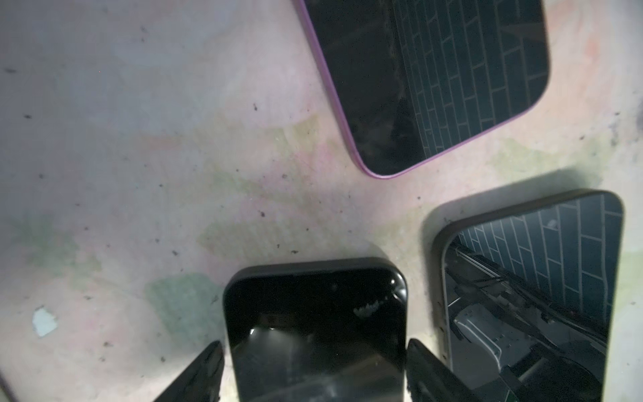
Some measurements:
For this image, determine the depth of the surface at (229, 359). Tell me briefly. 10.0cm, roughly.
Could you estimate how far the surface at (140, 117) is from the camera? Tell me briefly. 7.8cm or so.
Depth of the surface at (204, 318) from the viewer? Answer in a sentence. It's roughly 9.5cm from the lens.
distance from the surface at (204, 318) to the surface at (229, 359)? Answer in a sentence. My estimate is 2.1cm.
